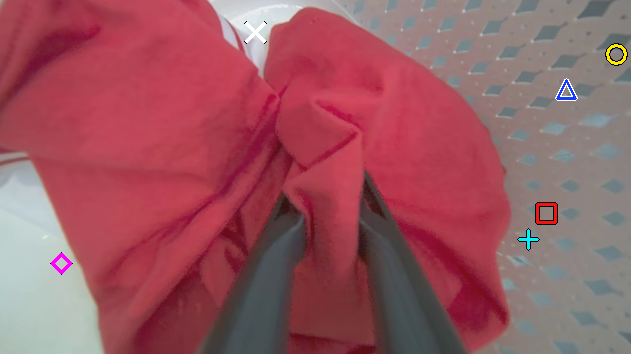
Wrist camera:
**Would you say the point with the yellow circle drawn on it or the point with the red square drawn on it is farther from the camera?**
The point with the red square drawn on it sits farther back.

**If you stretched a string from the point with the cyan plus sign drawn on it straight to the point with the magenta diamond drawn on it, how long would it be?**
It comes to 0.218 metres.

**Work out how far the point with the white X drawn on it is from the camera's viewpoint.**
0.153 metres or so.

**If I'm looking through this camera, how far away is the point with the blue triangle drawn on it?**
About 0.095 metres from the camera.

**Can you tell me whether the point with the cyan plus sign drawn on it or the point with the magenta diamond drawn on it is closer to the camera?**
Closer: the point with the cyan plus sign drawn on it

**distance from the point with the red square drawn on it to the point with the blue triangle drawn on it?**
Straight line: 0.052 metres.

